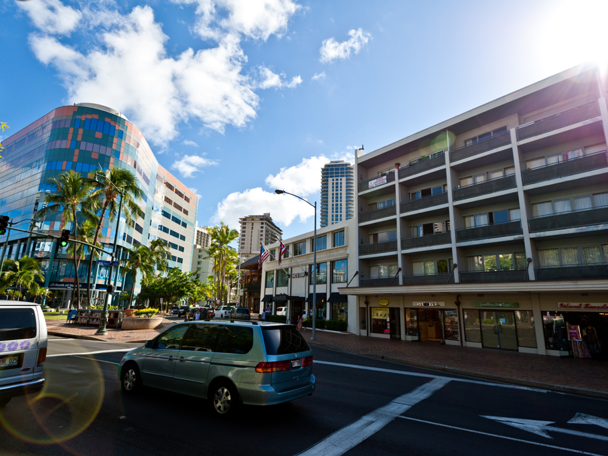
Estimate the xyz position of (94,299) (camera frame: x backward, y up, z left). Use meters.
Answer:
(-53.68, -11.75, 34.25)

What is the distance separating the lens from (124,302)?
6510 cm

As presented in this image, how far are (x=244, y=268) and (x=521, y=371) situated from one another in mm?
55250

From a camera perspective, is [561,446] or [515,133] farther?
[515,133]

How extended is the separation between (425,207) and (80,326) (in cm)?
2869

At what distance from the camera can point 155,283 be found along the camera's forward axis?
52.7m

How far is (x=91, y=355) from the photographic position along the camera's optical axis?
13.0 metres

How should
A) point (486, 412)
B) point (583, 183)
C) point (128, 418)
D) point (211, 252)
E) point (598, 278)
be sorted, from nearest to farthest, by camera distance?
point (128, 418) < point (486, 412) < point (598, 278) < point (583, 183) < point (211, 252)

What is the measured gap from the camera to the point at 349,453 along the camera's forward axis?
4.66m

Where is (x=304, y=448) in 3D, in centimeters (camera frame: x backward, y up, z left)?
(-481, -330, -1)

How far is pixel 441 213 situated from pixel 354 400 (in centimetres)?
2063

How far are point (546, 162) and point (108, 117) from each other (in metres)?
66.3

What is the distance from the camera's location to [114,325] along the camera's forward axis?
82.7ft

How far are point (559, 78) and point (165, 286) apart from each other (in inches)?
2083

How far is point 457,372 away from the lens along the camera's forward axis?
12.5 metres

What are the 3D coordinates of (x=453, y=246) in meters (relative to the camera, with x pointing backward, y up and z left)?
(-22.61, -1.35, -10.73)

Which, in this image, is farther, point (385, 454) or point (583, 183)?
point (583, 183)

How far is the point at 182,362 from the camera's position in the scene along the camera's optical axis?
6.59m

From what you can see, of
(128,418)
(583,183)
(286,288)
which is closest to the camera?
(128,418)

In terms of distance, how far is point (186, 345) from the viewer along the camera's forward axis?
679 centimetres

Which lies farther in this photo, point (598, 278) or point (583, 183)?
point (583, 183)

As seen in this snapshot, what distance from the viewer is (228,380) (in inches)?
235

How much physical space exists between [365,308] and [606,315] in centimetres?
1616
